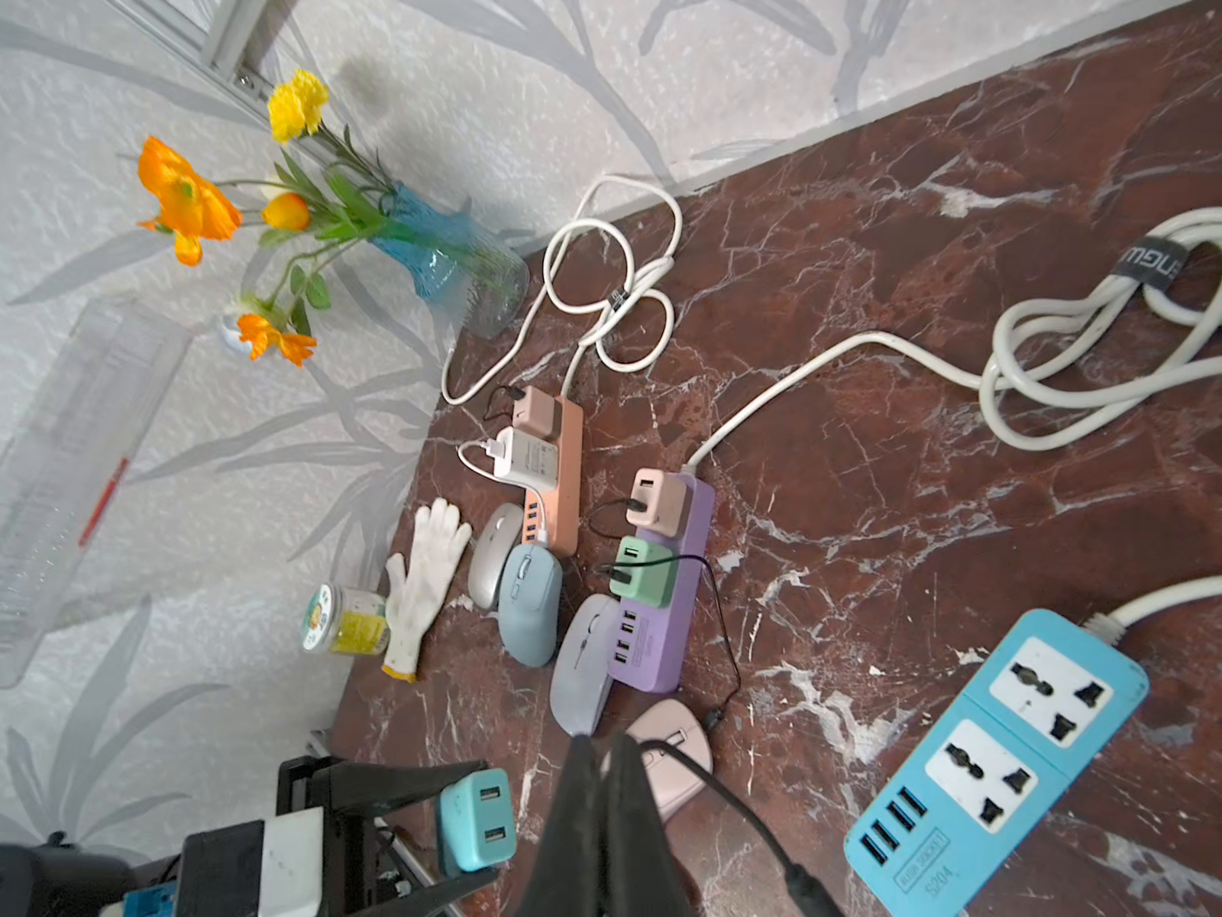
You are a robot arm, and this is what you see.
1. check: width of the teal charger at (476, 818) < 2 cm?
no
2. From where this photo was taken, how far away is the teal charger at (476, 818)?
26.9 cm
